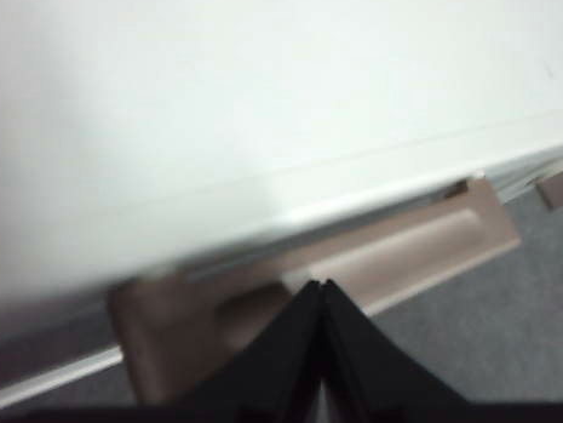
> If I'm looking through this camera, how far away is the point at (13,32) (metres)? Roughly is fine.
That's 0.12 m.
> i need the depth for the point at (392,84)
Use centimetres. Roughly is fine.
Roughly 17 cm.
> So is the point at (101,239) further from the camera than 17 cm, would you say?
No.
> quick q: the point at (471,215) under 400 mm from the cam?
Yes.
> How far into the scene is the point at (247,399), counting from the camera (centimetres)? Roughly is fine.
About 8 cm from the camera.
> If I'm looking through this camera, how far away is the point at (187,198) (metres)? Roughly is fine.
Looks like 0.13 m.
